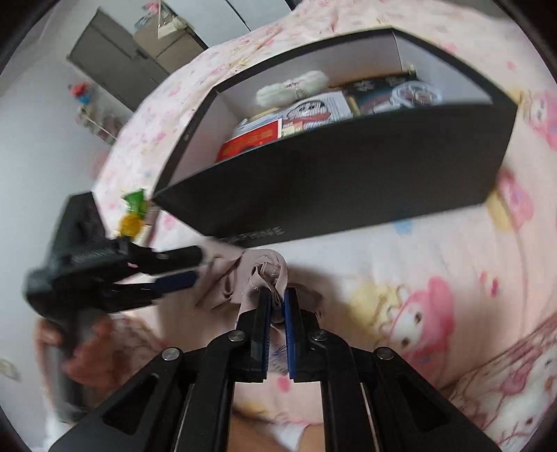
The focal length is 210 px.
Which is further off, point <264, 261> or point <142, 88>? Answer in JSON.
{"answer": "point <142, 88>"}

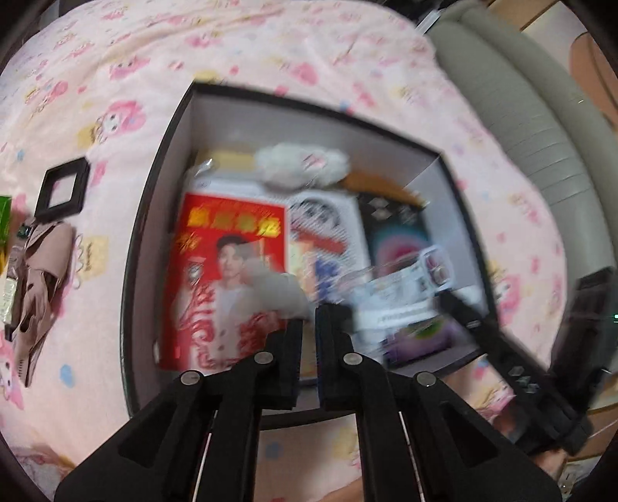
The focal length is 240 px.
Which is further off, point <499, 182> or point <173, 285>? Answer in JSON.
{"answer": "point <499, 182>"}

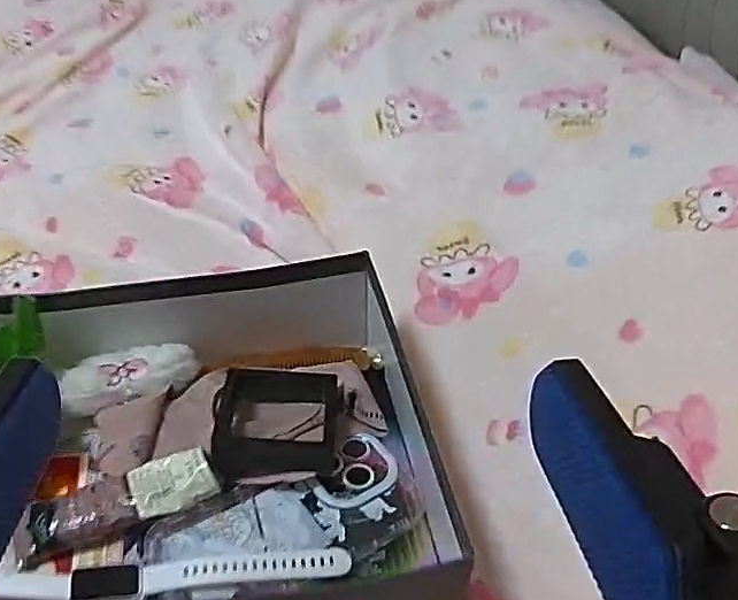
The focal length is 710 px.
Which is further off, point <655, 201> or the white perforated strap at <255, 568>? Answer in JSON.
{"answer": "point <655, 201>"}

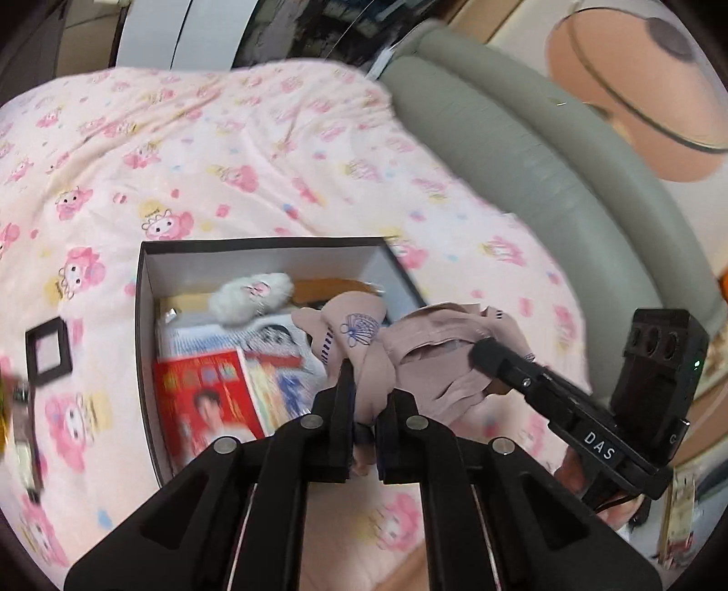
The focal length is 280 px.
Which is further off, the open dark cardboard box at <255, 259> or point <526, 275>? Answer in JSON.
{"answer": "point <526, 275>"}

